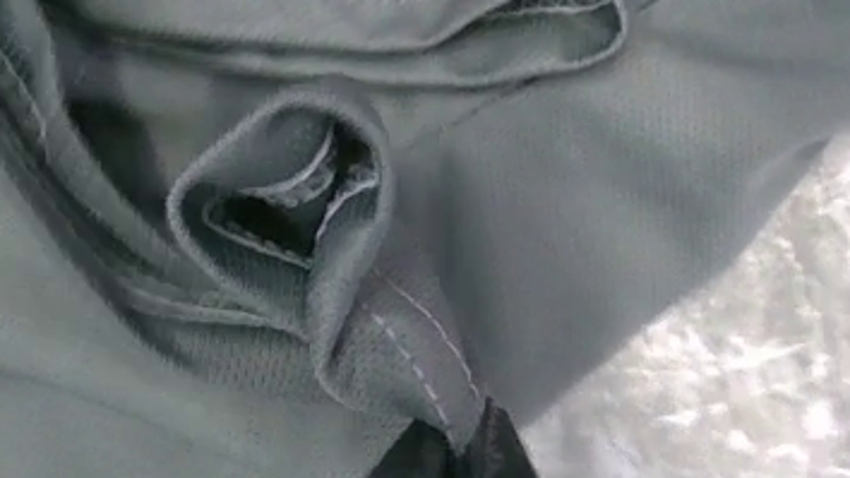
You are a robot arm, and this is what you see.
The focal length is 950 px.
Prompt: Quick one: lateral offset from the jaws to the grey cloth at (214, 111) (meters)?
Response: Looks like 0.048 m left.

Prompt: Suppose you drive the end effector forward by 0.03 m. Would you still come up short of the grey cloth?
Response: yep

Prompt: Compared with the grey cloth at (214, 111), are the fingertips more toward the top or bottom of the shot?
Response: The fingertips are closer to the bottom edge than the grey cloth at (214, 111).

